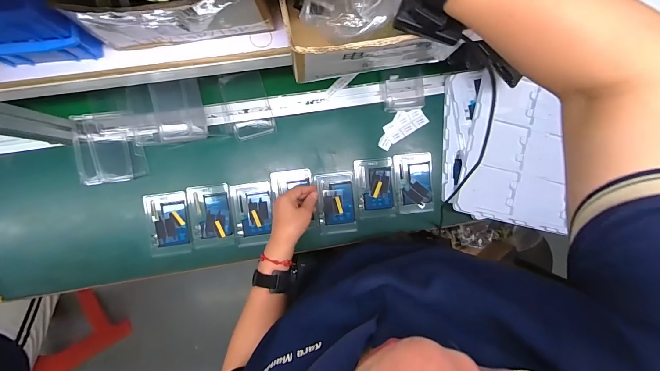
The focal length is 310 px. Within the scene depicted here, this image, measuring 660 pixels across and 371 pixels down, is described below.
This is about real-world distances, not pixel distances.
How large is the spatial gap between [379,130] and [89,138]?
1.921 feet

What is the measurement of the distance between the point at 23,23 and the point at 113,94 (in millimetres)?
301

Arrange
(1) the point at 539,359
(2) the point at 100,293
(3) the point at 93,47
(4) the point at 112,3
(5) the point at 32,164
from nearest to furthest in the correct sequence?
(1) the point at 539,359 < (4) the point at 112,3 < (3) the point at 93,47 < (5) the point at 32,164 < (2) the point at 100,293

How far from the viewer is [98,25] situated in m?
0.371

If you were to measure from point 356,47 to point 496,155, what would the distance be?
1.594ft

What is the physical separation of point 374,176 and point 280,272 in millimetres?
303

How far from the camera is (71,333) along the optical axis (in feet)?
3.852

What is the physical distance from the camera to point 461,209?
67.5 cm

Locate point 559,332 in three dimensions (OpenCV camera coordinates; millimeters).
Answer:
(146, 93, 200)

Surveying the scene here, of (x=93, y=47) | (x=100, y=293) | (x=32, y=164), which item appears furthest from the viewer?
(x=100, y=293)

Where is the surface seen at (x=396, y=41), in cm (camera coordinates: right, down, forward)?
(7.3, -15.9, 34.6)

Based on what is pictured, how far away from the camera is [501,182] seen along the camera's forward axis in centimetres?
68.9

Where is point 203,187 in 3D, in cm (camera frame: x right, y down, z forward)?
(-26.7, 0.4, 66.2)

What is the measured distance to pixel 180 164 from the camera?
65.5 centimetres

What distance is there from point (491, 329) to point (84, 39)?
1.745 feet

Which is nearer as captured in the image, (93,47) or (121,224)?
(93,47)

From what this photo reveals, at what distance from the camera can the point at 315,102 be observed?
0.683 m

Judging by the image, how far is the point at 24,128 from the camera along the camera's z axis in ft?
1.744

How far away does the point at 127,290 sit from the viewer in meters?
1.396

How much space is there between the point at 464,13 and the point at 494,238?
3.033 feet

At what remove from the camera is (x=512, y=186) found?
685 mm

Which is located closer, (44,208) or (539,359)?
(539,359)

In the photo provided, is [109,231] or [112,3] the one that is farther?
[109,231]
